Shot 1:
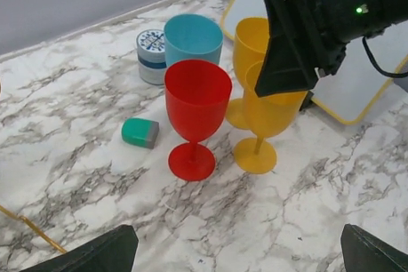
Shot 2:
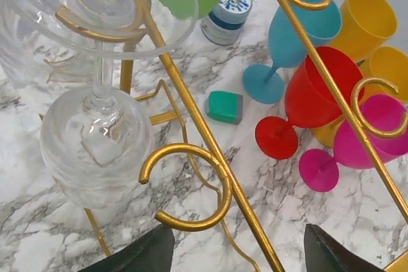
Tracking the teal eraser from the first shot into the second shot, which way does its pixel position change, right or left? Right
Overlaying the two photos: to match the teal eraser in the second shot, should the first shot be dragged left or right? Right
